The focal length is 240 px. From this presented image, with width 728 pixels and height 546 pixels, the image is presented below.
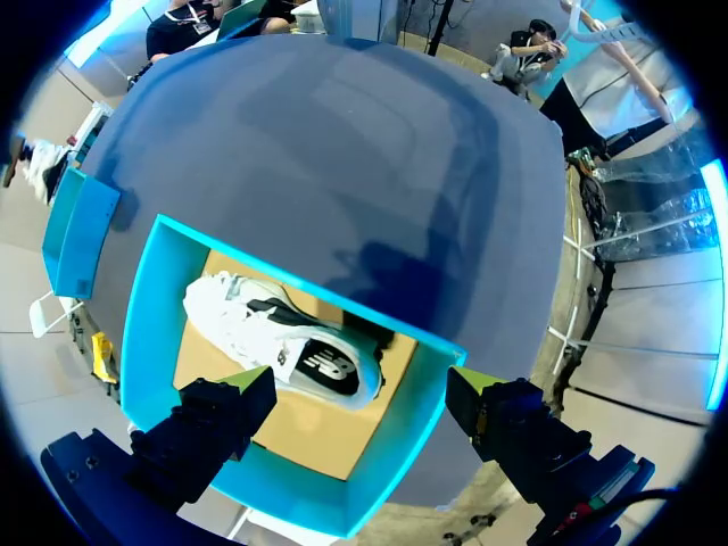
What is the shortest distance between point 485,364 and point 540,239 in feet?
0.842

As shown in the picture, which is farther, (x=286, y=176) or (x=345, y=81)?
(x=345, y=81)

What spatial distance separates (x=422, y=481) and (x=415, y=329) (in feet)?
1.135

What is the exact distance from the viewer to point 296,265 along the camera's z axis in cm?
34.3

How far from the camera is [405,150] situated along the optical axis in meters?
0.368

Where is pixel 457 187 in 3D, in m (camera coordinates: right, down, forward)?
(0.162, -0.154, 0.364)

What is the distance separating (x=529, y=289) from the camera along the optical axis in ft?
1.149

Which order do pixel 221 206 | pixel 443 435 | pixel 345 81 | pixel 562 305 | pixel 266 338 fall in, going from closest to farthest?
pixel 266 338 < pixel 443 435 < pixel 221 206 < pixel 345 81 < pixel 562 305

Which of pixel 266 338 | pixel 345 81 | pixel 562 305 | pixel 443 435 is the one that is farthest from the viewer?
pixel 562 305

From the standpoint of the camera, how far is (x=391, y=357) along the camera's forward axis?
0.328 metres

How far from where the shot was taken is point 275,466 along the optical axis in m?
0.274

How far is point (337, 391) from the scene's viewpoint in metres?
0.266

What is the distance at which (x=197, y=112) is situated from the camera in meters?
0.375

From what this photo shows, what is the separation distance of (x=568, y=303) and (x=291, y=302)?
1.642 m

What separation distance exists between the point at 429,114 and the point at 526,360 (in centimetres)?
49.6

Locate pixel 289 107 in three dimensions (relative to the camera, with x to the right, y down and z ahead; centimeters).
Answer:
(-14.4, -33.9, 37.5)

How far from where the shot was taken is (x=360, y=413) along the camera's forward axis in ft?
1.046

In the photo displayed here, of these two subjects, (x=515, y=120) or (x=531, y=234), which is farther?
(x=515, y=120)

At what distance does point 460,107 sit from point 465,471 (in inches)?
28.78

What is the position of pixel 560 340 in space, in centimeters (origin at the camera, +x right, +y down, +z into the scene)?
(126.3, 39.8, 110.9)

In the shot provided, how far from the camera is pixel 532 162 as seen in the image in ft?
1.244

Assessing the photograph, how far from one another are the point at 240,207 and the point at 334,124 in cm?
22.3

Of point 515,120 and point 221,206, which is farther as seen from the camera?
point 515,120
